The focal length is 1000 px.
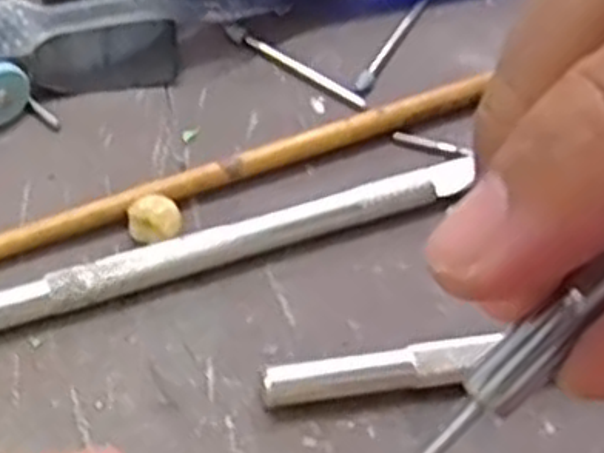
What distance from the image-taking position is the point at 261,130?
0.776 ft

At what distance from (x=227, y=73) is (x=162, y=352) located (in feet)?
0.261

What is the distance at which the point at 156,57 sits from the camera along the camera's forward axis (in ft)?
0.786

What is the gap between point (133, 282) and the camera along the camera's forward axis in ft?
0.659

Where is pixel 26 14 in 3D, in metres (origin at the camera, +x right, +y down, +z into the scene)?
(-0.063, -0.049, 0.222)

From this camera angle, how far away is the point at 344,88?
0.244 metres

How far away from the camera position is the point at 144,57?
0.787 feet

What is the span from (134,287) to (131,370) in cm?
1.7

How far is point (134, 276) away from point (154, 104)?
53 millimetres

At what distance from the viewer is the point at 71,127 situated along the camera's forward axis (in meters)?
0.229

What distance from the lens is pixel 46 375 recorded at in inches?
7.52

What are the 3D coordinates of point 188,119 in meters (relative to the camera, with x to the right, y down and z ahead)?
(-0.027, -0.025, 0.234)

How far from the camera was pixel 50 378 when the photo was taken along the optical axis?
191mm

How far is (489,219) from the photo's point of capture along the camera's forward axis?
9.8 cm

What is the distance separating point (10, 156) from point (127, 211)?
0.114 ft

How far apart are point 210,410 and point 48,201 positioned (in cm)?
6.1

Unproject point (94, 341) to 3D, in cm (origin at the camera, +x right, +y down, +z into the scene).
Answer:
(-4.2, 2.3, 19.7)
